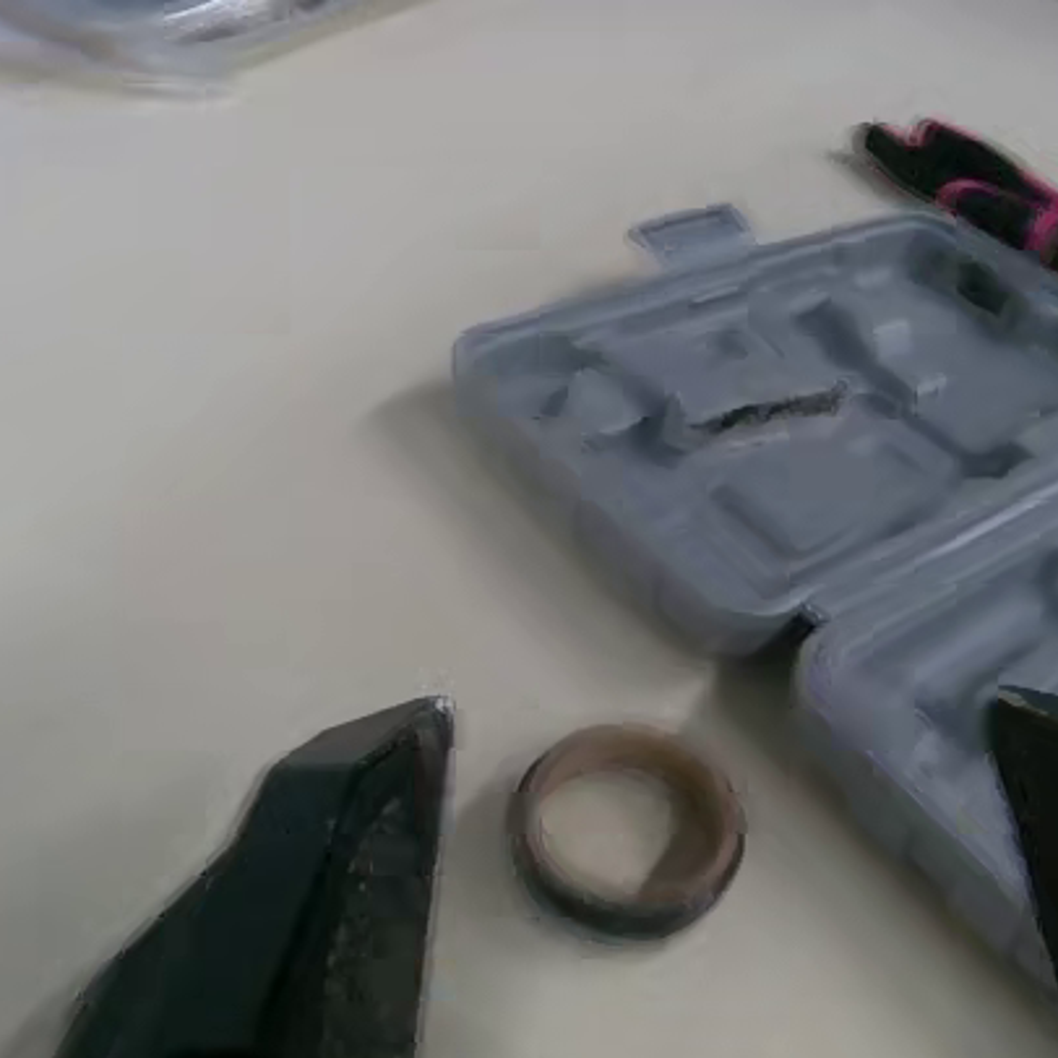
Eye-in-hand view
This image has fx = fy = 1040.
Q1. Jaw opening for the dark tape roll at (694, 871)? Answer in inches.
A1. 1.6 inches.

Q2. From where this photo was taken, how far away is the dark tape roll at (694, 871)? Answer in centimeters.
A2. 18.3 centimeters.

